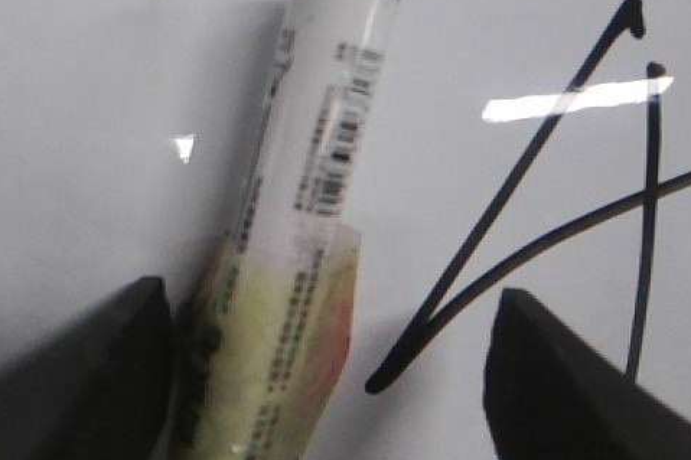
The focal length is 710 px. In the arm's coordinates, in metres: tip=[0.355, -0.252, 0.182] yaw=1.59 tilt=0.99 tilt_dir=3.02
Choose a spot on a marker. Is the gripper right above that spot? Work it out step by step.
Marker: at (333, 127)
Going straight down, the gripper lands at: (328, 338)
Offset right in the image ≈ -0.009 m
Offset up in the image ≈ 0.017 m
Image right, in the arm's axes = (cos(yaw), sin(yaw)) = (cos(1.59), sin(1.59)) = (-0.019, 1.000)
Image up, in the arm's axes = (-sin(yaw), cos(yaw)) = (-1.000, -0.019)
Move = offset right * image right + offset up * image up = -0.009 * (-0.019, 1.000) + 0.017 * (-1.000, -0.019) = (-0.017, -0.009) m
Goal = tip + move = (0.355, -0.252) + (-0.017, -0.009) = (0.338, -0.261) m
Distance to move = sqrt((-0.017)^2 + (-0.009)^2) = 0.019 m
Lined up (within 0.02 m)? 0.019 < 0.02, so yes
